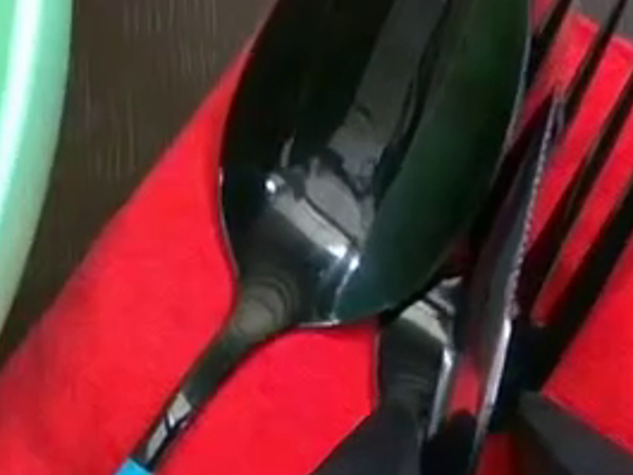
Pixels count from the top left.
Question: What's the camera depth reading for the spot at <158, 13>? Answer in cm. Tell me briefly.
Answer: The spot at <158, 13> is at a depth of 14.3 centimetres.

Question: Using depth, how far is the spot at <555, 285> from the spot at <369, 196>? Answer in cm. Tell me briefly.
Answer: The spot at <555, 285> and the spot at <369, 196> are 2.9 centimetres apart.

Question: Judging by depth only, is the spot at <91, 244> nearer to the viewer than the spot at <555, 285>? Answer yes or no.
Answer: No

